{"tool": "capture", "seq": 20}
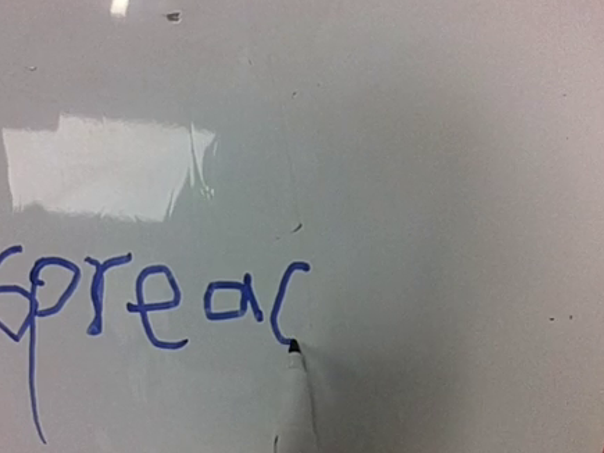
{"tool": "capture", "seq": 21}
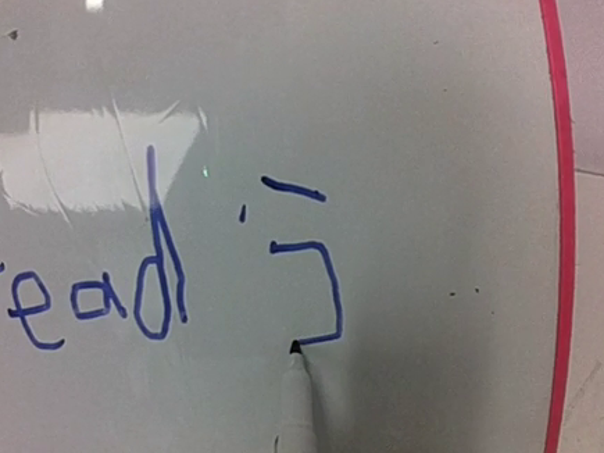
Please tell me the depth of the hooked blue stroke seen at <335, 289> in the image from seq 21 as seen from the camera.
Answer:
Around 13.5 cm.
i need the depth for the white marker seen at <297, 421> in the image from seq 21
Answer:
Around 10.7 cm.
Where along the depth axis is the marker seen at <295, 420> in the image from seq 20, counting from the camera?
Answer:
Around 13.7 cm.
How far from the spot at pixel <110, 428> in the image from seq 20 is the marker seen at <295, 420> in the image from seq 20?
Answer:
Around 6.0 cm.
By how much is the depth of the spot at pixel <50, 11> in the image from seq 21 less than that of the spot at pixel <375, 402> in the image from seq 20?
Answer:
2.8 cm.
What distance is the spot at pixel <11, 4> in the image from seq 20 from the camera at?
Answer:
Around 11.5 cm.
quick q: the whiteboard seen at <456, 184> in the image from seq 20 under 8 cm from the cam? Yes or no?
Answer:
No.
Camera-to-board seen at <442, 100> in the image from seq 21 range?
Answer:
Around 12.8 cm.
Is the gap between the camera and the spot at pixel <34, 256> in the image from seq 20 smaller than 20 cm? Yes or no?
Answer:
Yes.
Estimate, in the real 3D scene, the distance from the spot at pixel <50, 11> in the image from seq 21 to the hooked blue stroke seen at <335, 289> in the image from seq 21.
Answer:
Around 11.4 cm.
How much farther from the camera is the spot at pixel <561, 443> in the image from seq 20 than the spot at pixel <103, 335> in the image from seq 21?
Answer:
2.1 cm.
